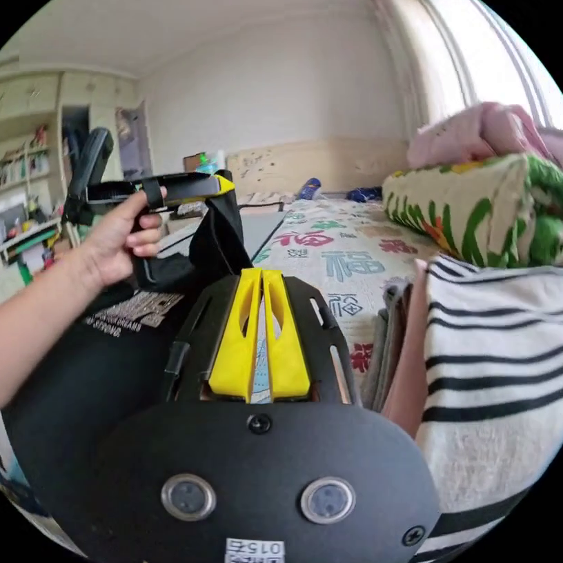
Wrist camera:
### Which one is more distant from the lens: point [358, 168] or point [388, 269]?
point [358, 168]

### Estimate the distance that separates point [358, 168] and point [138, 143]. A rough figure will do.
4.5 m

### Work out how far point [223, 128] is from the camera's viewpoint. A rough figure will do.
2.7 m

### Where along the depth axis is point [138, 143], counting from the camera? A rough figure will do.
2.8 m

### Between point [356, 193] and point [143, 124], which is further from where the shot was taken?
point [143, 124]

